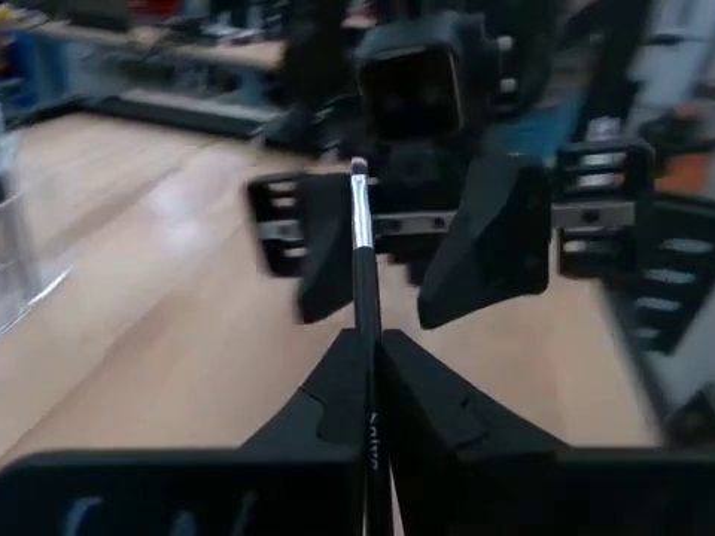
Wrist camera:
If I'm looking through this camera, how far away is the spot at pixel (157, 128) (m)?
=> 0.694
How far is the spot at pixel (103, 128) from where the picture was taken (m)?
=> 0.663
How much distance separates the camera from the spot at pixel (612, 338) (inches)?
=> 15.4
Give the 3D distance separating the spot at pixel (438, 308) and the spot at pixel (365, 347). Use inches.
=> 2.5
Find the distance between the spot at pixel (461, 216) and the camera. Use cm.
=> 18.1
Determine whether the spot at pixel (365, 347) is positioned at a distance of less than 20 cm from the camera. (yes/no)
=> yes
